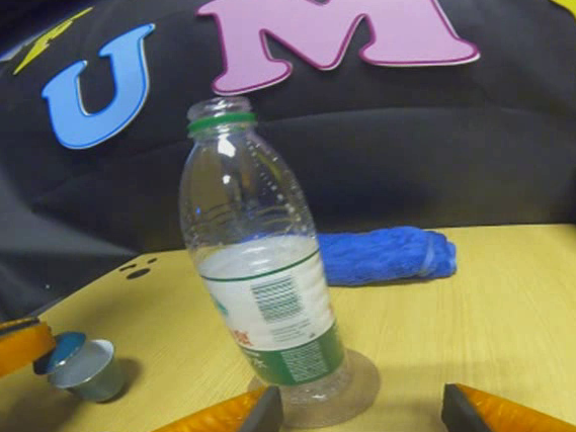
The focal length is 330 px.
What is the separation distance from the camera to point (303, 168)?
542 mm

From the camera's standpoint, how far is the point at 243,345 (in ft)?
0.555

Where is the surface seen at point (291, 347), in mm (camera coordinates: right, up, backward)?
(0, -79, -161)

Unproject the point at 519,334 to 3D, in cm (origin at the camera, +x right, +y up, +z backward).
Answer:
(19.1, -10.6, -20.0)

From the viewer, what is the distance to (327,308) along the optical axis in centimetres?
17.4

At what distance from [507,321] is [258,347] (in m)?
0.221

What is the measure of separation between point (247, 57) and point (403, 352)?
1.738ft

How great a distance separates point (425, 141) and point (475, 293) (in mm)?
297

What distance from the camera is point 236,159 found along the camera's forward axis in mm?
147

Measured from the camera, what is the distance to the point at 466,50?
399 mm

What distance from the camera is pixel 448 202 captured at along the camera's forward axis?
1.629 ft

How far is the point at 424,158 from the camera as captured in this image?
1.581 feet

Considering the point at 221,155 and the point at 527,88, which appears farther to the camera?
the point at 527,88

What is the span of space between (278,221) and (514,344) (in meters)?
0.216

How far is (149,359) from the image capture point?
294 millimetres

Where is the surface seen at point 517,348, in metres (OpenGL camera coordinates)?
(0.178, -0.112, -0.185)

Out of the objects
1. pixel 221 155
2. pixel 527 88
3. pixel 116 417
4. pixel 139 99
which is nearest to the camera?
pixel 221 155

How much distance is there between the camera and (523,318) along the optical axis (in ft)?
0.721

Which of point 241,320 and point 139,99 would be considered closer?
point 241,320

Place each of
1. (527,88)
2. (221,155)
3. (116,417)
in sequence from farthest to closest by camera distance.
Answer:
(527,88) > (116,417) > (221,155)

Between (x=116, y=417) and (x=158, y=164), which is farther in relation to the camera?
(x=158, y=164)

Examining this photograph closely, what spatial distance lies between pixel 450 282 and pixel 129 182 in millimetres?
612

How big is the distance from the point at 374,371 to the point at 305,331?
0.093 m
